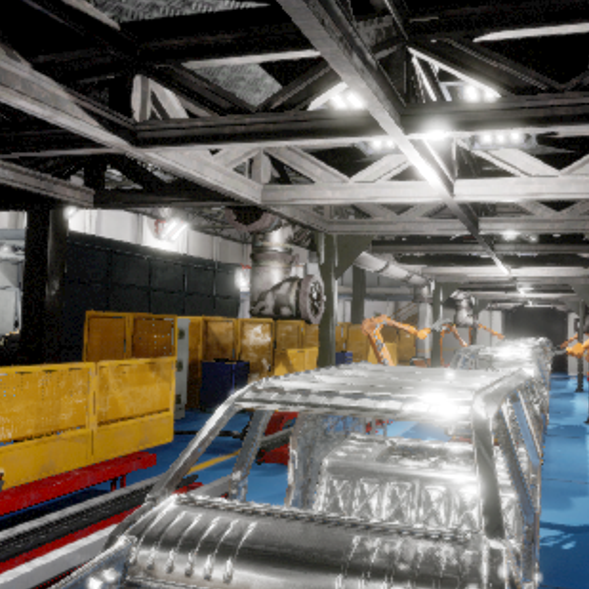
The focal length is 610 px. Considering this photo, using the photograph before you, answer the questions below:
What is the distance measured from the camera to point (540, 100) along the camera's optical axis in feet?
11.4

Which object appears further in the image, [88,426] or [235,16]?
[88,426]

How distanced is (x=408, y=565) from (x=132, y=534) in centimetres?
121

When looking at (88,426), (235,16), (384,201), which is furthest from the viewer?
(88,426)

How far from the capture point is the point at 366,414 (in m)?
2.99

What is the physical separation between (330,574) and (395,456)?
330cm

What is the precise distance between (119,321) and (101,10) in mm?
8172

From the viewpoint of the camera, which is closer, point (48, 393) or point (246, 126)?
point (246, 126)

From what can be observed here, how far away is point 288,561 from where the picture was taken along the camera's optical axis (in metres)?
2.42

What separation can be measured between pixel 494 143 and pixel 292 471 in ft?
10.8

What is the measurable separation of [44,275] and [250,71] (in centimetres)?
608

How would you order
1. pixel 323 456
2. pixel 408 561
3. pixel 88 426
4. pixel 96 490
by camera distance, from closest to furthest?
pixel 408 561 → pixel 323 456 → pixel 96 490 → pixel 88 426

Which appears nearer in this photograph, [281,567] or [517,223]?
[281,567]

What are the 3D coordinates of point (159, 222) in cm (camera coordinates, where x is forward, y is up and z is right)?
(3797, 429, -777)

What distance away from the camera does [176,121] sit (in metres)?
4.50

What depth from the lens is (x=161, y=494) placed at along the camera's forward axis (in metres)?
2.93

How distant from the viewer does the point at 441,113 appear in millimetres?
3754

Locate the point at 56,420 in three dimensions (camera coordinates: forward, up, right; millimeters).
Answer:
(8836, -1729, -3176)

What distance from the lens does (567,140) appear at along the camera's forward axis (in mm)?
6075

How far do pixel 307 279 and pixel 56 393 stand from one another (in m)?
4.06

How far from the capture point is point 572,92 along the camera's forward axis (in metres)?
3.40

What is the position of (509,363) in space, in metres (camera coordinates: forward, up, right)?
(17.08, -2.01, 6.34)

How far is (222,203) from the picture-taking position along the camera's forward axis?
658cm
